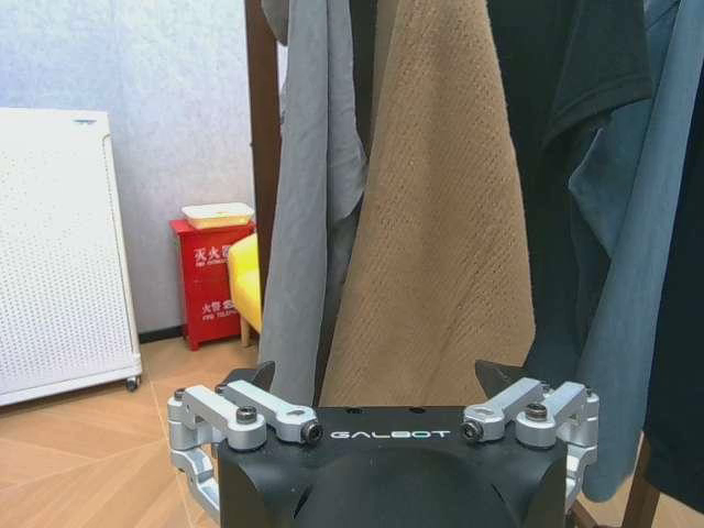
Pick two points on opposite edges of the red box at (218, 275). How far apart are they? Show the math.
True size: about 51.3 cm
Opposite edges: (212, 229), (226, 336)
Size in the image = sqrt((226 - 212)^2 + (336 - 229)^2) = 108 px
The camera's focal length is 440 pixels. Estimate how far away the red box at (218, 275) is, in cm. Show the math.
Distance = focal length * true size / size in the image = 440 * 51.3 / 108 = 209.0 cm
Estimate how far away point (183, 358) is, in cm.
193.3
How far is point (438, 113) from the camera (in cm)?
30.7
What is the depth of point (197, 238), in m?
1.86
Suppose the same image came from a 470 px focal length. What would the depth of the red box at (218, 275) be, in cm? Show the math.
Distance = focal length * true size / size in the image = 470 * 51.3 / 108 = 223.2 cm
